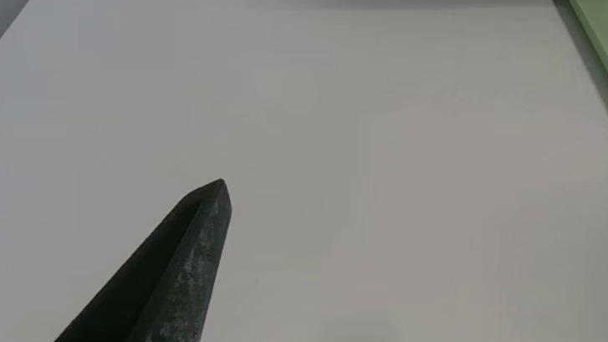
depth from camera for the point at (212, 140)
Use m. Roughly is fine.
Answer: ~0.34 m
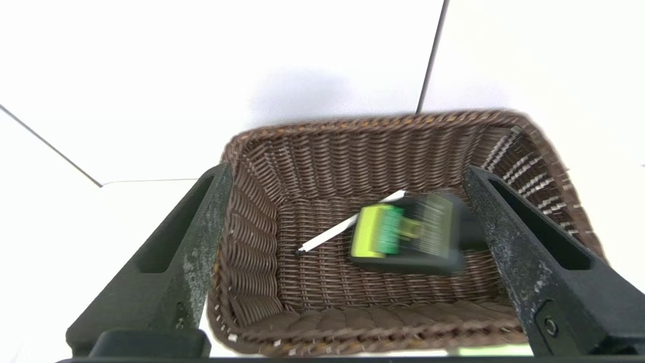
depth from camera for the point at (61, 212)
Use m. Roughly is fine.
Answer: ~0.39 m
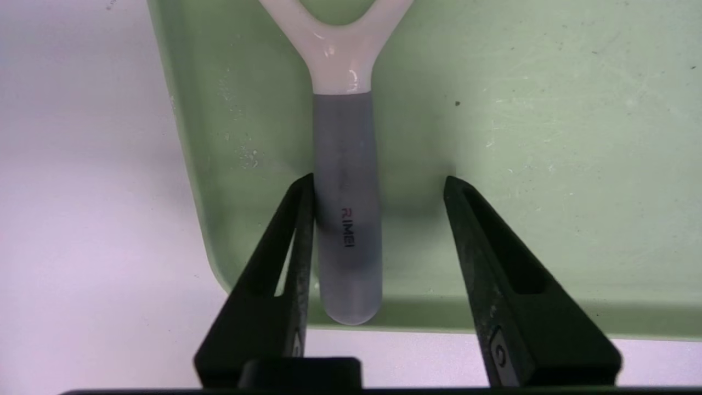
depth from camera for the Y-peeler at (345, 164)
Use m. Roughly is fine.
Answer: ~0.12 m
